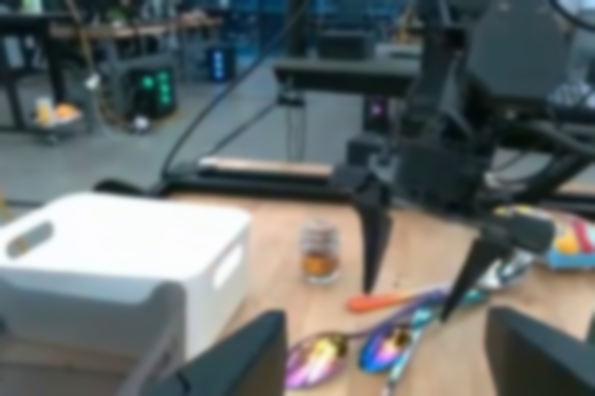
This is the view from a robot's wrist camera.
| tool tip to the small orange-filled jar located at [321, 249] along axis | 36.3 cm |
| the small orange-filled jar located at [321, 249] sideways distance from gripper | 2.7 cm to the left |
